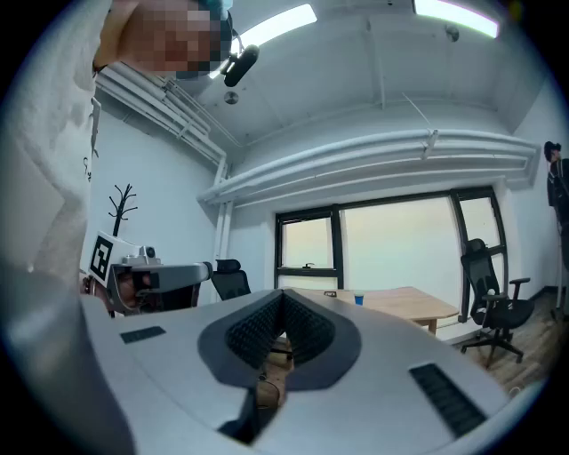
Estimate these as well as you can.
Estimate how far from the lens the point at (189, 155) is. 6.1 ft
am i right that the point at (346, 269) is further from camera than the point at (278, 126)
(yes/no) no
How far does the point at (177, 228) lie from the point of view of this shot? 5.5 ft
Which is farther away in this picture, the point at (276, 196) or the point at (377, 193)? the point at (276, 196)
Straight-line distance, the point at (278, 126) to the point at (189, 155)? 5.3 ft
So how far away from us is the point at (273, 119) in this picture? 6.3 ft
